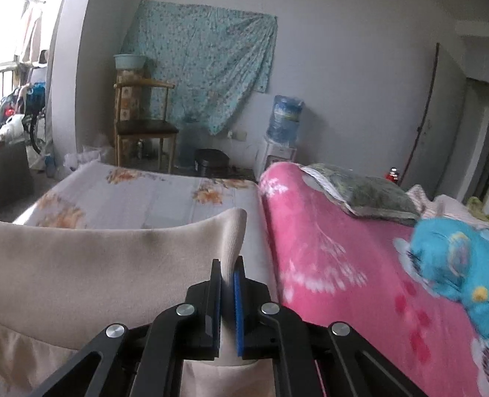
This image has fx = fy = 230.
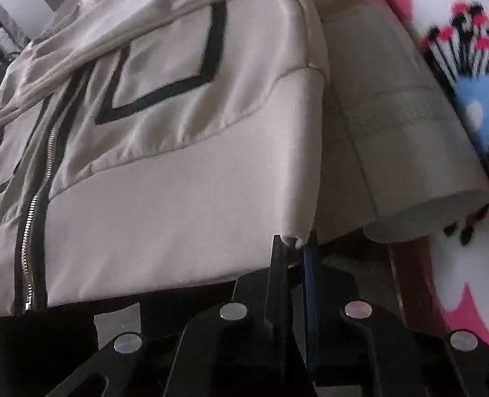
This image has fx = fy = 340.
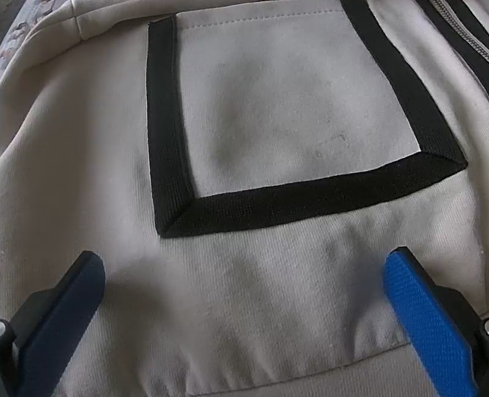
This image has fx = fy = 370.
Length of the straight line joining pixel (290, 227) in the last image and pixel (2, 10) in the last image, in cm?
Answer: 154 cm
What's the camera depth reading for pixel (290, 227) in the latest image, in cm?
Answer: 12 cm
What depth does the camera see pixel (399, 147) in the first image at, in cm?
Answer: 191 cm
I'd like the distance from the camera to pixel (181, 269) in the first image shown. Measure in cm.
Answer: 14 cm
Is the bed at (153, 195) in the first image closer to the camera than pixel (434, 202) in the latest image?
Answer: No
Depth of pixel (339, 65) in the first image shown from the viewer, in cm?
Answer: 162 cm
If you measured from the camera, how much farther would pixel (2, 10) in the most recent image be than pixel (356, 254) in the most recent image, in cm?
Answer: 96 cm
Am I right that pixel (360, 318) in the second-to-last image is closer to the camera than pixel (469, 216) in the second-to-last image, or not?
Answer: Yes
